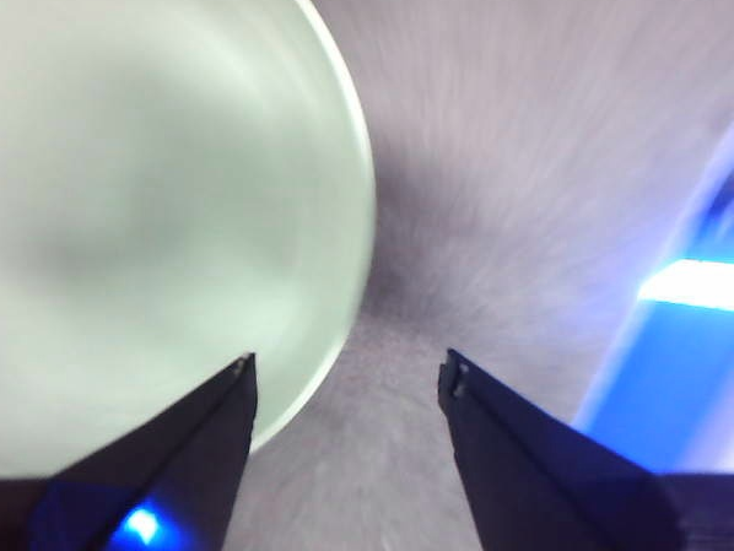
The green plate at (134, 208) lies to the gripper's left.
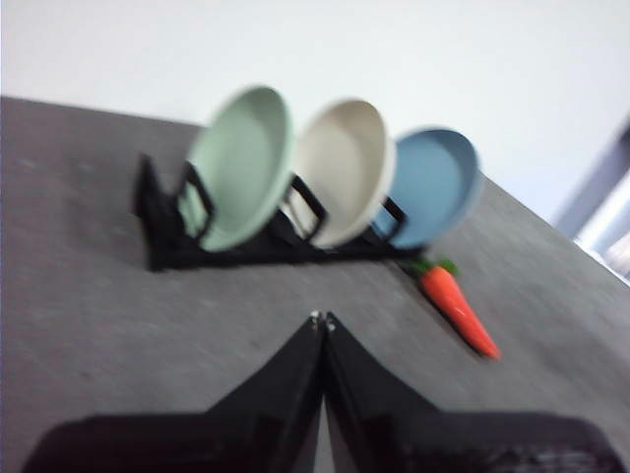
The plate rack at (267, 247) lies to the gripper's left.
